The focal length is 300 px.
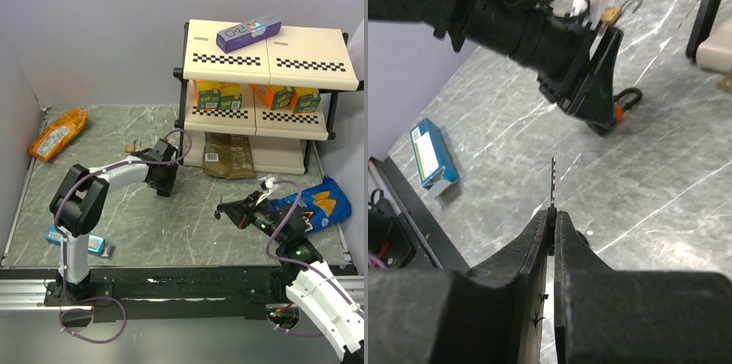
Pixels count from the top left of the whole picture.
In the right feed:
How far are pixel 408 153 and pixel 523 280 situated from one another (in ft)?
2.256

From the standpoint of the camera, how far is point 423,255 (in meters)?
0.472

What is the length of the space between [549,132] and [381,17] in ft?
0.853

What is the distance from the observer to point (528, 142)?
0.472 metres

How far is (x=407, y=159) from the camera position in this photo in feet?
2.181

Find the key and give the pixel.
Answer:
(554, 182)

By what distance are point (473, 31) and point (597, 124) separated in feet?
0.566

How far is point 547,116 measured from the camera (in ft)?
1.570

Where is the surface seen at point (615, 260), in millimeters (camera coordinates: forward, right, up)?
(306, 68, -81)

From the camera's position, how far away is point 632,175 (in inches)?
13.54

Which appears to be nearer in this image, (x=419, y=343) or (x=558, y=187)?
(x=419, y=343)

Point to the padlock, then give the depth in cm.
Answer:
(618, 114), 38.3 cm

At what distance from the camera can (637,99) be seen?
0.392 meters

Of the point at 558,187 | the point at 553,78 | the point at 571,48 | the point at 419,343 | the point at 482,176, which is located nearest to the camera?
the point at 419,343

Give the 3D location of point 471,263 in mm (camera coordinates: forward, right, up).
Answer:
(412, -107, -111)

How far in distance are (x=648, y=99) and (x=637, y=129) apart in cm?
4.9

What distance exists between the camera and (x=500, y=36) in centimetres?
27.2

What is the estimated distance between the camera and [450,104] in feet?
2.233

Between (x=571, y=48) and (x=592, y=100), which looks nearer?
(x=571, y=48)
